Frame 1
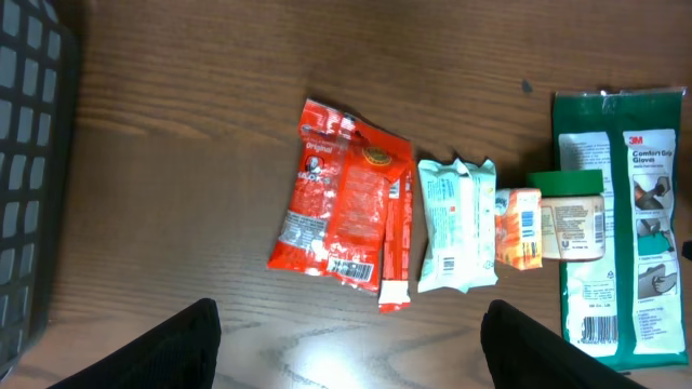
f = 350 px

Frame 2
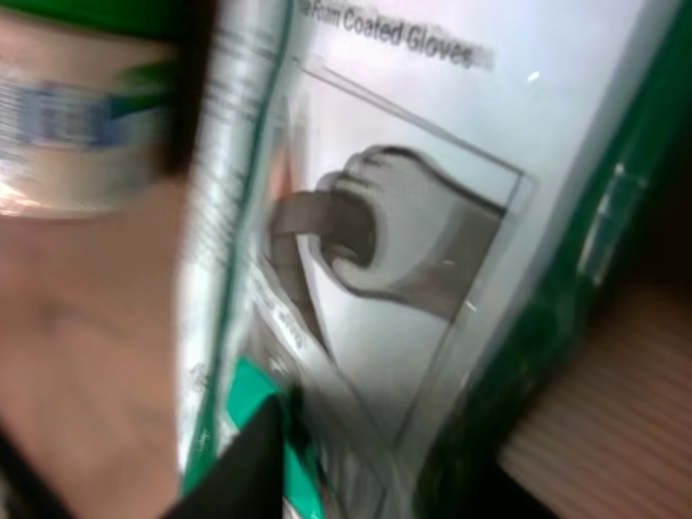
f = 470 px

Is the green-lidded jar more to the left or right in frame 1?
right
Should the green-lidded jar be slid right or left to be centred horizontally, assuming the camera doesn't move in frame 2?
right
